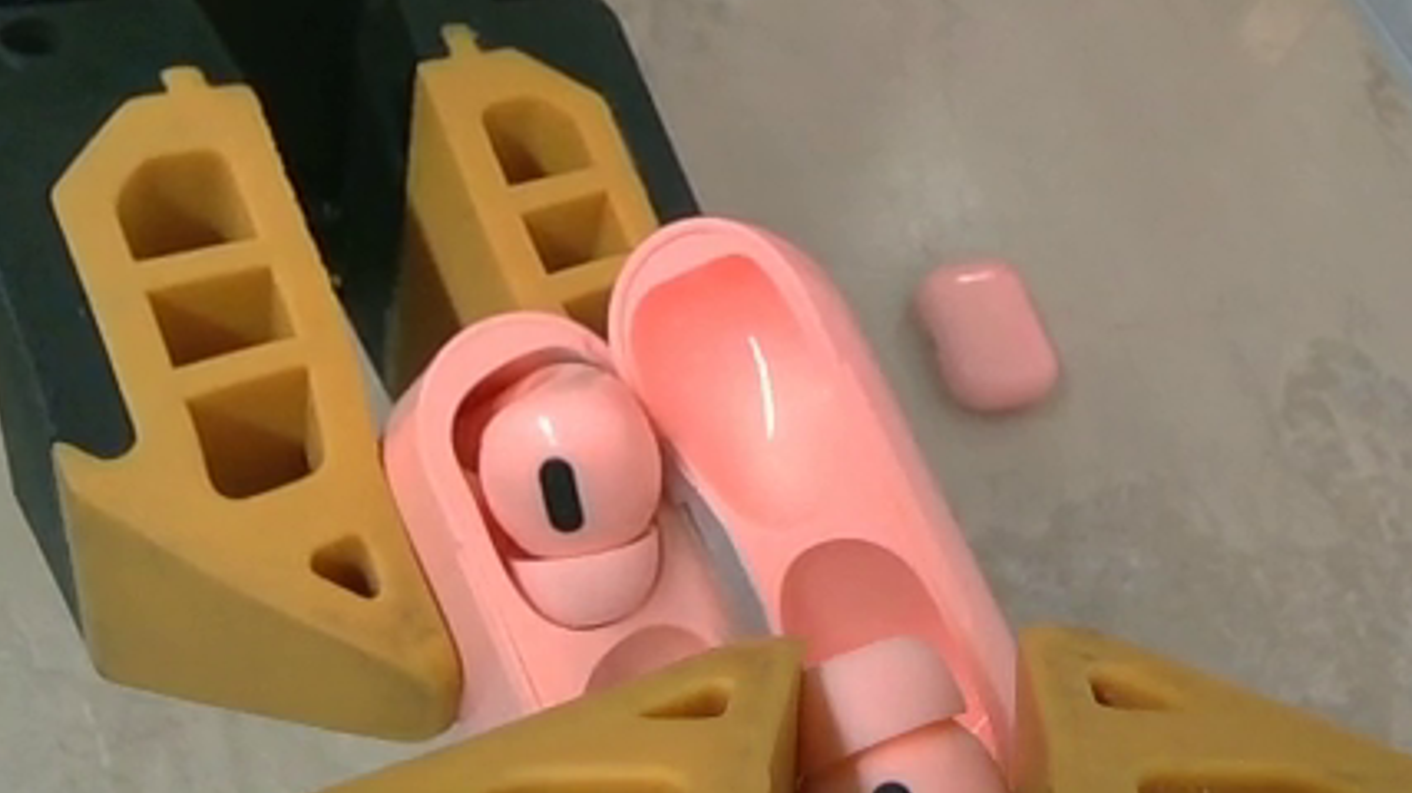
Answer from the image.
Input: Quick check: width of the spare case? Reply in plain English.
Output: For the spare case, the width is 0.044 m.
Input: Estimate depth: the spare case. Reply in plain English.
Output: In this image, the depth of the spare case is roughly 0.484 m.
Input: Say the depth of the table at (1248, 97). Reply in plain English.
Output: The distance from the camera to the table is 0.646 m.
